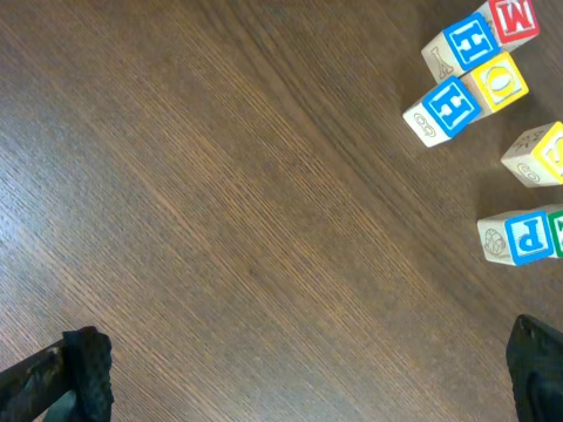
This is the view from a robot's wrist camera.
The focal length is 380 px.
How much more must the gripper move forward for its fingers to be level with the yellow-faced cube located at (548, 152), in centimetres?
16.6 centimetres from the fingertips.

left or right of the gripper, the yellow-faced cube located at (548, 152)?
Right.

